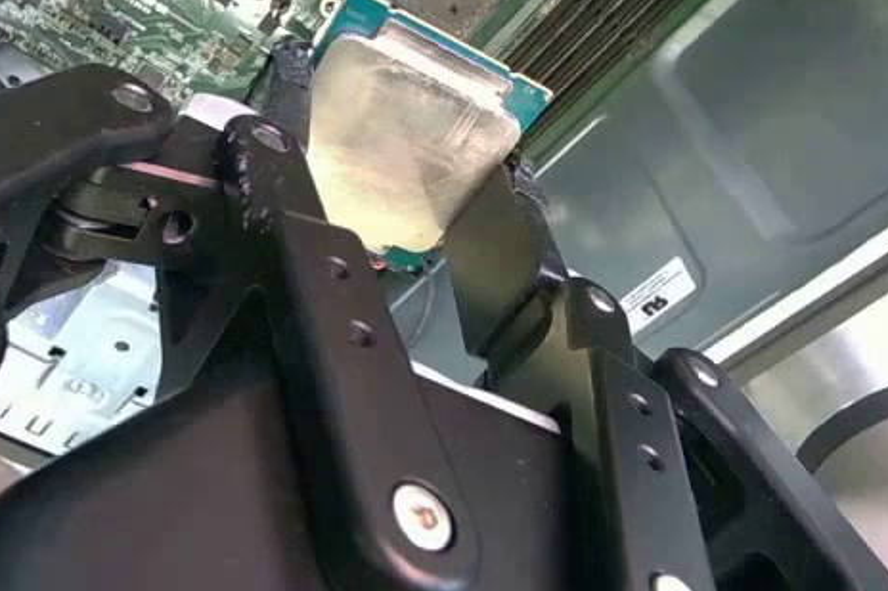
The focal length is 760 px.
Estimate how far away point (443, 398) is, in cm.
8.6
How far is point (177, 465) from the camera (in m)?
0.064
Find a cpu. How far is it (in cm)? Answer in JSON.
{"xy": [404, 148], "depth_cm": 14.4}
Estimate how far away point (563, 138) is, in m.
0.340
